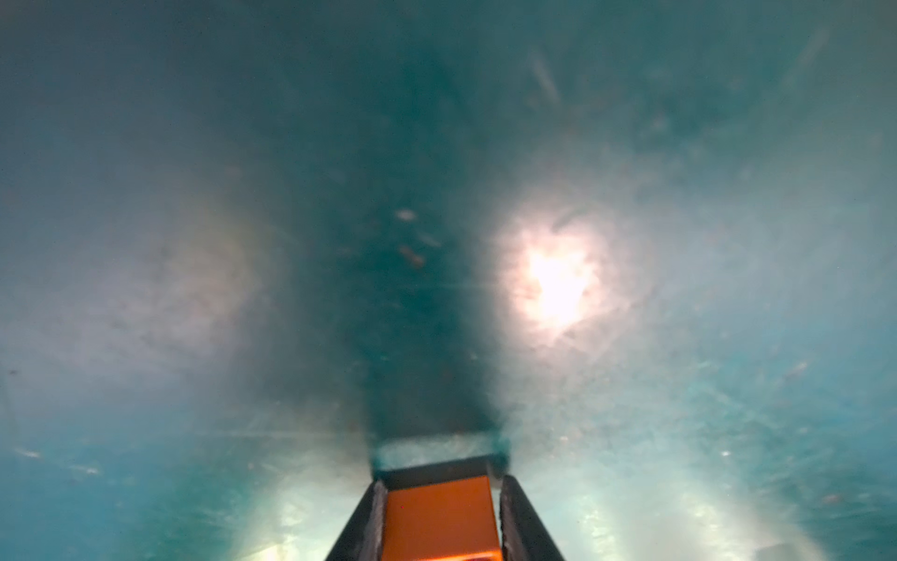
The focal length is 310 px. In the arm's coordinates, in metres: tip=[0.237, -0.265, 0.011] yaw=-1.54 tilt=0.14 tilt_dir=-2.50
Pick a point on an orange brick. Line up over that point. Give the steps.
Orange brick: at (439, 515)
Going straight down, the gripper lands at: (444, 472)
Offset right in the picture ≈ -0.002 m
Offset up in the picture ≈ -0.006 m
Picture right, in the arm's axes = (cos(yaw), sin(yaw)) = (cos(-1.54), sin(-1.54)) = (0.031, -1.000)
Picture up, in the arm's axes = (-sin(yaw), cos(yaw)) = (1.000, 0.031)
Move = offset right × picture right + offset up × picture up = -0.002 × (0.031, -1.000) + (-0.006) × (1.000, 0.031) = (-0.006, 0.002) m
Target = tip + move = (0.237, -0.265) + (-0.006, 0.002) = (0.231, -0.263) m
Distance to move = √((-0.006)² + 0.002²) = 0.006 m
Already lined up (within 0.02 m)? 0.006 < 0.02, so yes
